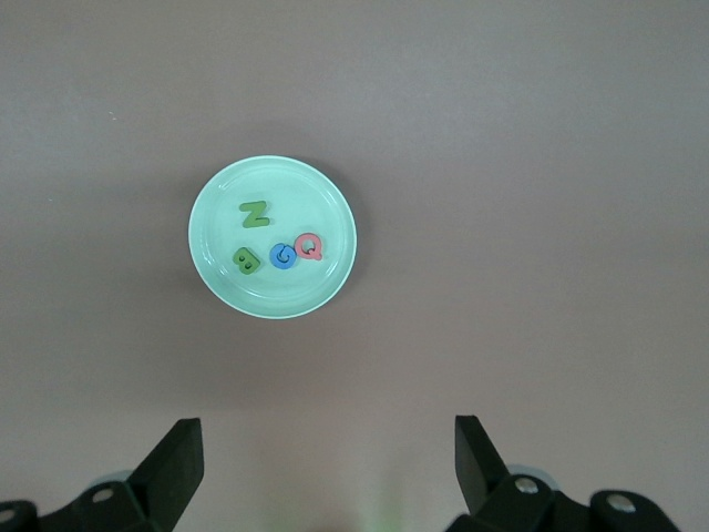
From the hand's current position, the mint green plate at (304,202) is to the left.
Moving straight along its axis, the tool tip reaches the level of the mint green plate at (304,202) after 369 millimetres.
